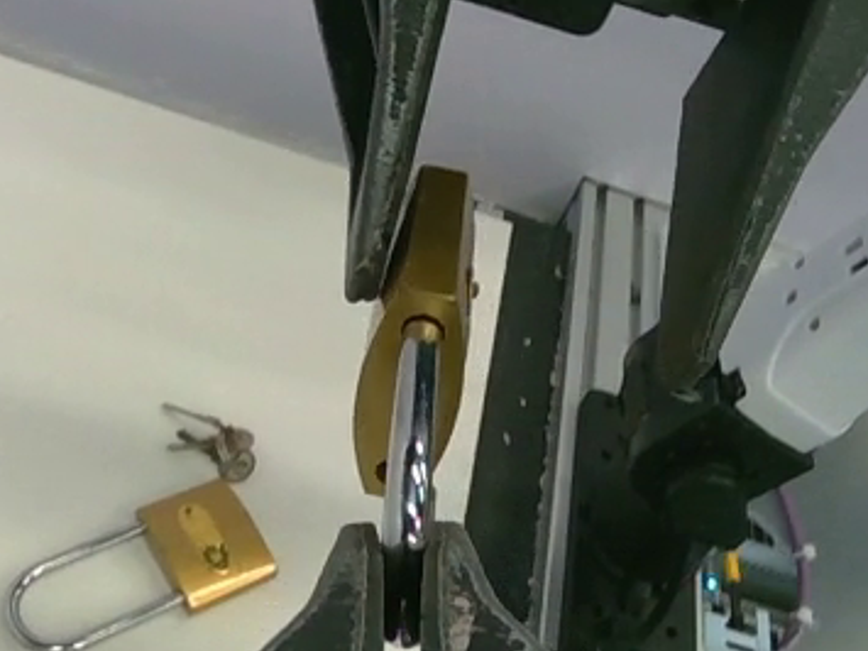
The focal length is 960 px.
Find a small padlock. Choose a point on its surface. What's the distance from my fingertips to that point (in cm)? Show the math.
Where the fingertips would meet: pixel (405, 537), depth: about 14.9 cm
Small padlock: pixel (206, 544), depth: about 43.5 cm
Forward = object depth - fingertip depth = 43.5 - 14.9 = 28.6 cm
Right of the fingertips: about -9.5 cm
Down from the fingertips: about 4.0 cm
Straight-line distance = sqrt(forward^2 + right^2 + down^2) = sqrt(28.6^2 + (-9.5)^2 + 4.0^2) = 30.4 cm
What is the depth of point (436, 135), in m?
0.70
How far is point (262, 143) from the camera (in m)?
0.64
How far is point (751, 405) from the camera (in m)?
0.38
